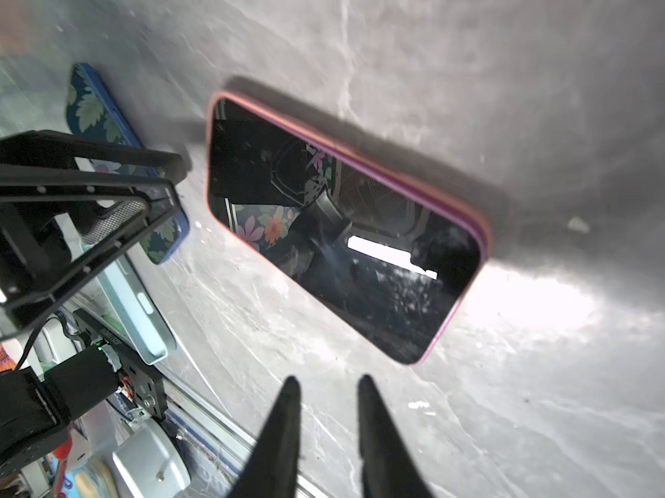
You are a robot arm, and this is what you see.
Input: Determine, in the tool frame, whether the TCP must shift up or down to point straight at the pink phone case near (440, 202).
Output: up
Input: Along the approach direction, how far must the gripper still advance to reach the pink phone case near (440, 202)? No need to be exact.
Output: 0.05 metres
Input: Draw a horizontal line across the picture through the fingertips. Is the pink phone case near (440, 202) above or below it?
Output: above
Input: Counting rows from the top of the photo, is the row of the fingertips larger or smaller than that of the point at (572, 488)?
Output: smaller
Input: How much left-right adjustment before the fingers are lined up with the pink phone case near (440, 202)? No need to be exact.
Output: right by 0.05 metres
